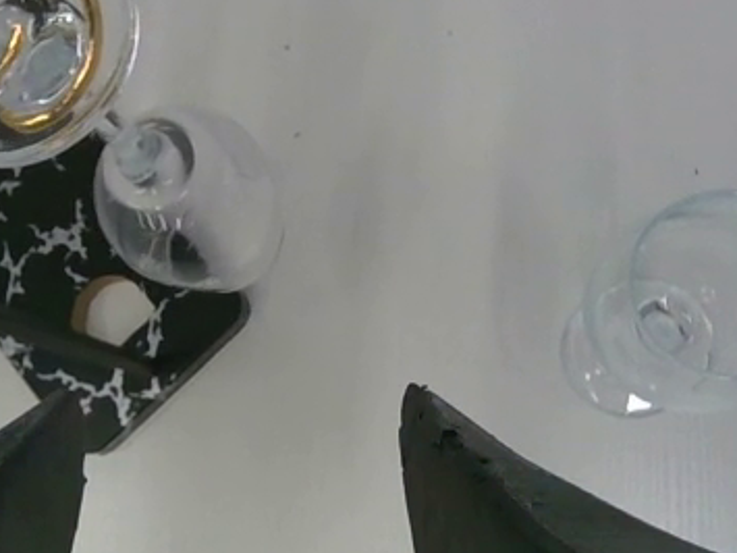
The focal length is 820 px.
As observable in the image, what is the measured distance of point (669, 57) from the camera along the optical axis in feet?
1.621

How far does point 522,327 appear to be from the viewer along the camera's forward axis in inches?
18.59

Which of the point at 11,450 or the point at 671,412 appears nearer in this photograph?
the point at 11,450

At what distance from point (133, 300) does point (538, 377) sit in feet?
0.804

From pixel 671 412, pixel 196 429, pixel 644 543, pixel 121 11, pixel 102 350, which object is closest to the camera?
pixel 644 543

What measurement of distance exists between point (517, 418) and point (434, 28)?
0.800ft

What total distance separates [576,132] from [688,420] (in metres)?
0.172

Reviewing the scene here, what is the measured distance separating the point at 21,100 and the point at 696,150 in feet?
1.255

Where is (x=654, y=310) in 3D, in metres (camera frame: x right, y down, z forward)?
(0.153, 0.019, 0.462)

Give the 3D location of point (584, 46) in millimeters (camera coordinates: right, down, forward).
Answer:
(126, -135, 503)

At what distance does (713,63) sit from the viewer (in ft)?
1.606

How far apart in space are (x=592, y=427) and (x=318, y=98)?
10.04 inches

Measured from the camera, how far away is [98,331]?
496 millimetres

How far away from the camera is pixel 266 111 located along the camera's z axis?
52.3 cm

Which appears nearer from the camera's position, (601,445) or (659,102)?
(601,445)

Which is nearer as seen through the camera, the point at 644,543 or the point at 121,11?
the point at 644,543

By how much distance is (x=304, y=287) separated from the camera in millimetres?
494

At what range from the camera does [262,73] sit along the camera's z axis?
530 mm

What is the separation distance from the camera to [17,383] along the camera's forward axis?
50.5 cm

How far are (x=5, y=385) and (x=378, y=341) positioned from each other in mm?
247

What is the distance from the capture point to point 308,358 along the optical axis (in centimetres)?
48.4

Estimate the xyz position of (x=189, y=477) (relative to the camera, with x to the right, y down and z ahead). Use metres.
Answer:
(-0.108, 0.121, 0.478)

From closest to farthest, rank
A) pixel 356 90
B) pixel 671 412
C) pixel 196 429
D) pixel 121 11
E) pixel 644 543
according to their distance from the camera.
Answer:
pixel 644 543
pixel 121 11
pixel 671 412
pixel 196 429
pixel 356 90
